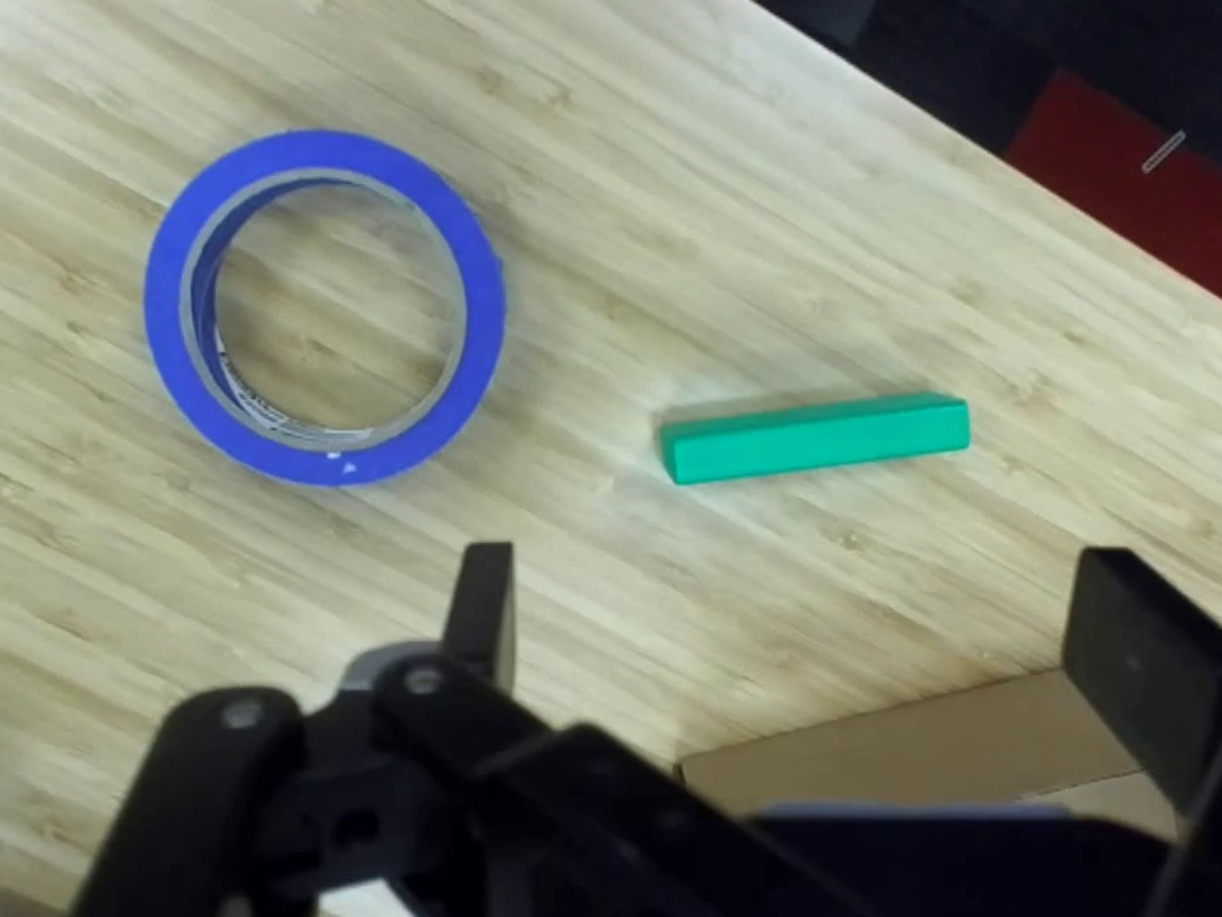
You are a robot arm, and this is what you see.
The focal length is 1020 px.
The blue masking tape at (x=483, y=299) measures one hundred two millimetres across.
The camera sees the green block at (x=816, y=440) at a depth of three hundred six millimetres.
